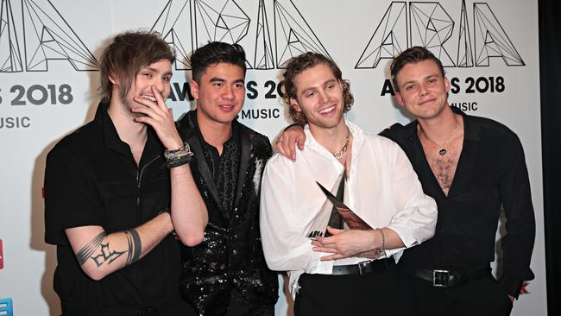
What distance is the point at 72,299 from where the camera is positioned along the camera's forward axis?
209cm

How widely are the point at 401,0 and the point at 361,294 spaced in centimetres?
256

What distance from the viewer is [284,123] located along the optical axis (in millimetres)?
3826

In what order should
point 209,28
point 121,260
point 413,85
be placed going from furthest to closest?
point 209,28 > point 413,85 > point 121,260

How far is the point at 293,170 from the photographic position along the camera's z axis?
2518 mm

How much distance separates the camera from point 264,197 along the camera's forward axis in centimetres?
250

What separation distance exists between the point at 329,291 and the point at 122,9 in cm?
241

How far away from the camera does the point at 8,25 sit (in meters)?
3.38

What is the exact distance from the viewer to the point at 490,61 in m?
4.16

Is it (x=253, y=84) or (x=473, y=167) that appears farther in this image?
(x=253, y=84)

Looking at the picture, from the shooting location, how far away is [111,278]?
211 cm

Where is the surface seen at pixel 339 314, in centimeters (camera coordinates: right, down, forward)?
(28, 74, 238)

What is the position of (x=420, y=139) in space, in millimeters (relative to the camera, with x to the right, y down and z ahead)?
(853, -113, 3066)

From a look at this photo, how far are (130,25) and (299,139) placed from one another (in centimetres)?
168

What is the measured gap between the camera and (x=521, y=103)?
425 cm

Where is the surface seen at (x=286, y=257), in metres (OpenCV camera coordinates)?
(0.03, 0.48, 2.41)

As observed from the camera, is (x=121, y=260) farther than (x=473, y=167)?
No

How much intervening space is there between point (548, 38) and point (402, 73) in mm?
1989

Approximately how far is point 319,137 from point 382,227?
0.56m

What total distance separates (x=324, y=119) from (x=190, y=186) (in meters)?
0.81

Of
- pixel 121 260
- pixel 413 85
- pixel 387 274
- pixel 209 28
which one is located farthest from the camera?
pixel 209 28

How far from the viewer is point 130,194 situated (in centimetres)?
214

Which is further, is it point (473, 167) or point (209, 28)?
point (209, 28)
